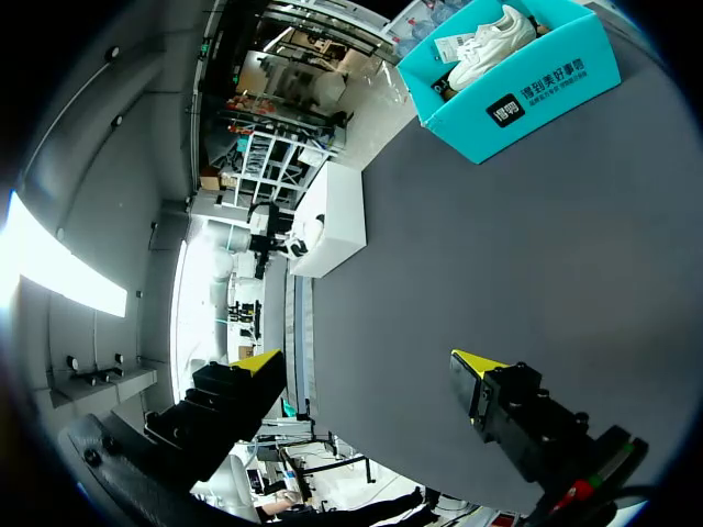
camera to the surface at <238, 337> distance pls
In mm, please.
3784 mm
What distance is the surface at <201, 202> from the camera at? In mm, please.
4044 mm
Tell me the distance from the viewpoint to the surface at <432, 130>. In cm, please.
31.4 cm
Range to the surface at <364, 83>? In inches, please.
117.3 in
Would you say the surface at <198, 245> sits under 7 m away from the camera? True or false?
true
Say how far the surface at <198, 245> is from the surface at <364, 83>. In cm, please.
446.2 cm
